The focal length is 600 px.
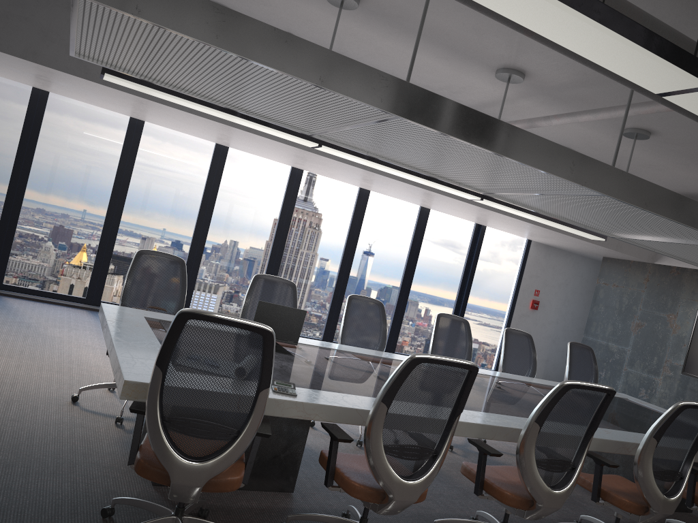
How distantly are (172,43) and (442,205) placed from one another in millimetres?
6219

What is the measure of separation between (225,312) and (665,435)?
6.24 meters

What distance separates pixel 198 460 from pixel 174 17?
1.93 metres

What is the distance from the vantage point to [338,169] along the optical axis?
7725mm

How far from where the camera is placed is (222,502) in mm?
3359

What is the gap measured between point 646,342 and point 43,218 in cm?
879

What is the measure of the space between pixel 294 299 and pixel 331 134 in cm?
162

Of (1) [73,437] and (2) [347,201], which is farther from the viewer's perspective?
(2) [347,201]

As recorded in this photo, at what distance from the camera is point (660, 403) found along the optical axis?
893 cm

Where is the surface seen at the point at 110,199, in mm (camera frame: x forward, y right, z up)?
(7862, -3107, 802)

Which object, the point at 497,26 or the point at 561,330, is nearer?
the point at 497,26

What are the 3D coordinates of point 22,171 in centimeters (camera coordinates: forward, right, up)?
(741, -400, 111)

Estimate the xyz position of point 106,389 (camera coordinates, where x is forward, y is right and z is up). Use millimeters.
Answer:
(4817, -1931, -1019)

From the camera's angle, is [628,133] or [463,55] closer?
[463,55]

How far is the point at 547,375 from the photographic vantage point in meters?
11.4

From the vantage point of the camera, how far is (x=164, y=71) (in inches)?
144

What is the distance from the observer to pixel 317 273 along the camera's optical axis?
30.3 ft

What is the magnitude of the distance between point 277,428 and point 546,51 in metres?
3.34

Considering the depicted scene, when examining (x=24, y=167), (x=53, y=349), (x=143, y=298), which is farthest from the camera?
(x=24, y=167)

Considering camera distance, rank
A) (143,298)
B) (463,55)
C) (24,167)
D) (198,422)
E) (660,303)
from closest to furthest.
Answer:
(198,422) < (143,298) < (463,55) < (24,167) < (660,303)

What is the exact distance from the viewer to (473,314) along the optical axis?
10.5 meters

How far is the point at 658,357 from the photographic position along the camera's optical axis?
9101mm

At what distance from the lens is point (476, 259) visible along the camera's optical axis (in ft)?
34.0
